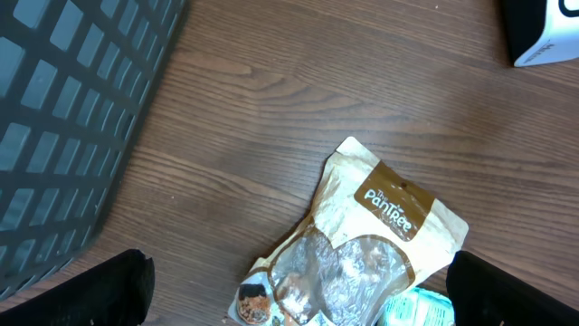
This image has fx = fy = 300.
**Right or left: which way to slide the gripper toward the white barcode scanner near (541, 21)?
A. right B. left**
A

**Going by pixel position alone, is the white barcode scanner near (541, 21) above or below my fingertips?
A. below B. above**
B

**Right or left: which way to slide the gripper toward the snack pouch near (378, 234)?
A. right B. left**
A

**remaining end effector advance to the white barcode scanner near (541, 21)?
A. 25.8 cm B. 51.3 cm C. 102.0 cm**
A

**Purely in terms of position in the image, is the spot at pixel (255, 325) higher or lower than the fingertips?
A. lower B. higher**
A

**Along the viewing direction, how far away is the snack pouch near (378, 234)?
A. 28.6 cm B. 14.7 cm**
A

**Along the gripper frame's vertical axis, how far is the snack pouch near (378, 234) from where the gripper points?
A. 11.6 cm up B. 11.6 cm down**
B

